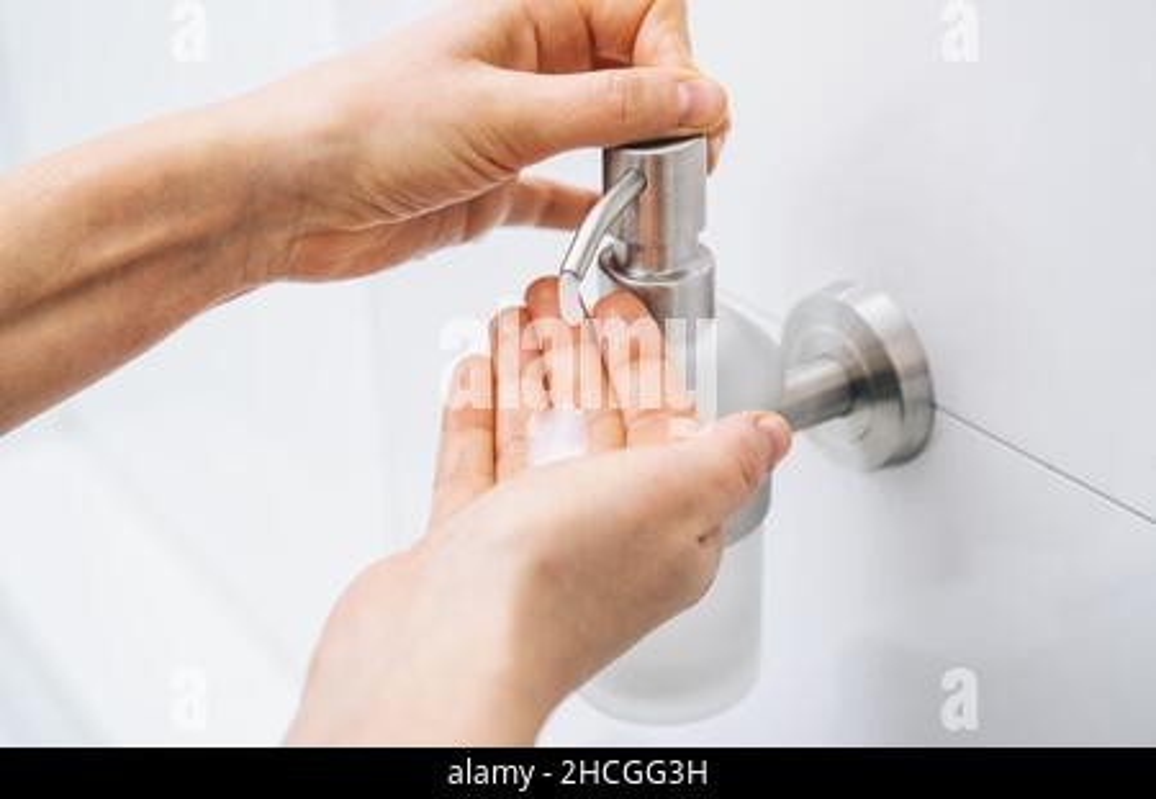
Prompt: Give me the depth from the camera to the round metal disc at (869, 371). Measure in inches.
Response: The depth of the round metal disc at (869, 371) is 24.7 in.

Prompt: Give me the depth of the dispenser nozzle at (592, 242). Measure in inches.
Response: The depth of the dispenser nozzle at (592, 242) is 21.6 in.

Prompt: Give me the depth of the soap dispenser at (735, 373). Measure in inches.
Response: The depth of the soap dispenser at (735, 373) is 23.4 in.

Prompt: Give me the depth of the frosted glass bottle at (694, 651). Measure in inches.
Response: The depth of the frosted glass bottle at (694, 651) is 25.3 in.

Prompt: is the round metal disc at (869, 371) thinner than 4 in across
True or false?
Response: True

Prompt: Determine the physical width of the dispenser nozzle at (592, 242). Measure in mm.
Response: A gripper closing on the dispenser nozzle at (592, 242) needs an opening of about 7 mm.

